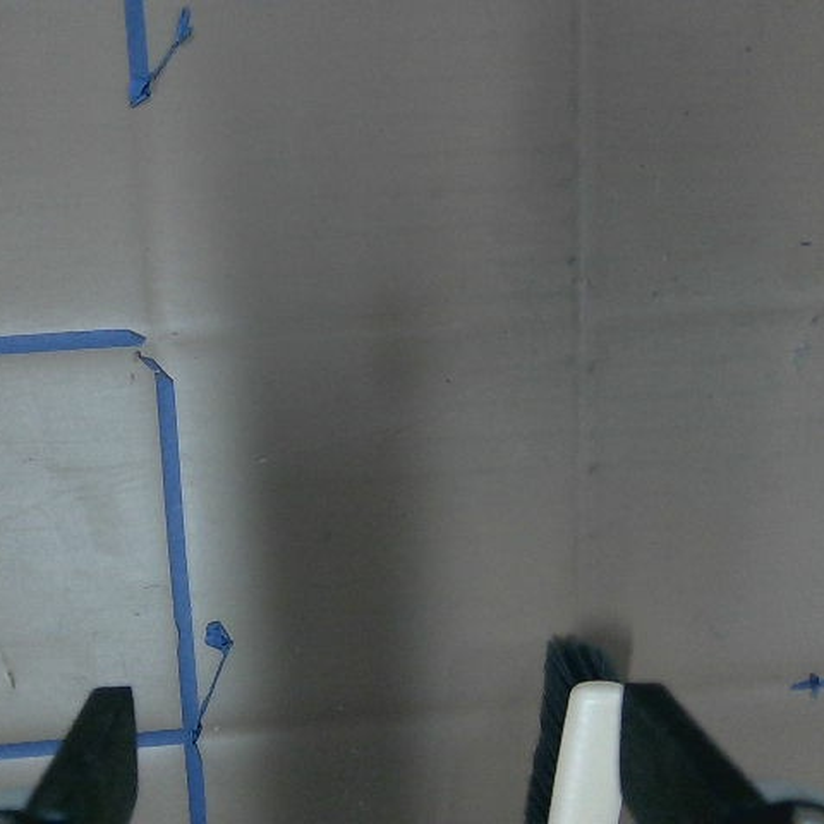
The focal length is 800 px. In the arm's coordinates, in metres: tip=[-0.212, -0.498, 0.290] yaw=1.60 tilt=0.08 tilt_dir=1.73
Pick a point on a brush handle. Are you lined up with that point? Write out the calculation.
Brush handle: pixel (586, 797)
Going straight down, the gripper lands at: (308, 462)
Offset right in the image: about 0.149 m
Offset up in the image: about -0.185 m
Image right, in the arm's axes = (cos(yaw), sin(yaw)) = (cos(1.60), sin(1.60)) = (-0.029, 1.000)
Image up, in the arm's axes = (-sin(yaw), cos(yaw)) = (-1.000, -0.029)
Move = offset right * image right + offset up * image up = 0.149 * (-0.029, 1.000) + (-0.185) * (-1.000, -0.029) = (0.181, 0.154) m
Goal = tip + move = (-0.212, -0.498) + (0.181, 0.154) = (-0.031, -0.344) m
Distance to move = sqrt(0.181^2 + 0.154^2) = 0.238 m
Lined up (within 0.02 m)? 0.238 >= 0.02, so no
